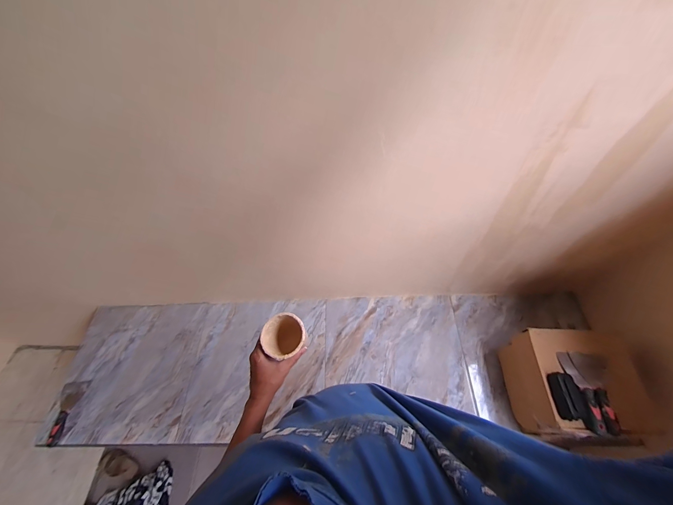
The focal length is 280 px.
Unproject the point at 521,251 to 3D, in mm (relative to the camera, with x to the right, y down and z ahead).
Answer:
(564, -3, 868)

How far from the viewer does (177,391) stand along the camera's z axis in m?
1.014

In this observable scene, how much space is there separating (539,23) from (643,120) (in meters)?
0.308

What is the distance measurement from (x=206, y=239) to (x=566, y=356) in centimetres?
128.0

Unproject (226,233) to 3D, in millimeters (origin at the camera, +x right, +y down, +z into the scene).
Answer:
(-457, -77, 1172)

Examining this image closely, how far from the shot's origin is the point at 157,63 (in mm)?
742

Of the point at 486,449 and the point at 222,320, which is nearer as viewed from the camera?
the point at 486,449

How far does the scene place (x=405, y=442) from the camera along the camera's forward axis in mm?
267

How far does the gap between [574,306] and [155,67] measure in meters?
1.559

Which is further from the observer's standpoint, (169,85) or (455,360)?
(455,360)

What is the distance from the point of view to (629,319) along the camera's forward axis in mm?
875

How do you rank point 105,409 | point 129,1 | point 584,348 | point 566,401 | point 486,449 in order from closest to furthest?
point 486,449 → point 129,1 → point 566,401 → point 584,348 → point 105,409

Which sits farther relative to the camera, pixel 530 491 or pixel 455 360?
pixel 455 360

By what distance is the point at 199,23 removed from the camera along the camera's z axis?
748 millimetres

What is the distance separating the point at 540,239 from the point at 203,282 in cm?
126.1

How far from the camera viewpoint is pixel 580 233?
2.543 ft

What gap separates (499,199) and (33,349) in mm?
2533

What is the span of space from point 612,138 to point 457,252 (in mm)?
457

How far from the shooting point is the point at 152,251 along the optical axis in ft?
3.569

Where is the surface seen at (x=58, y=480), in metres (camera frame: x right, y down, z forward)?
(-1.346, 1.102, 1.372)

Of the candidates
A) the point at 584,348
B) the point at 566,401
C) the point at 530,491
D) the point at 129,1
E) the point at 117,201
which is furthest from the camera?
the point at 117,201

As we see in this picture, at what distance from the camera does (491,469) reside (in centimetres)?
21.9

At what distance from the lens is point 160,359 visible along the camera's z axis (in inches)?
42.42
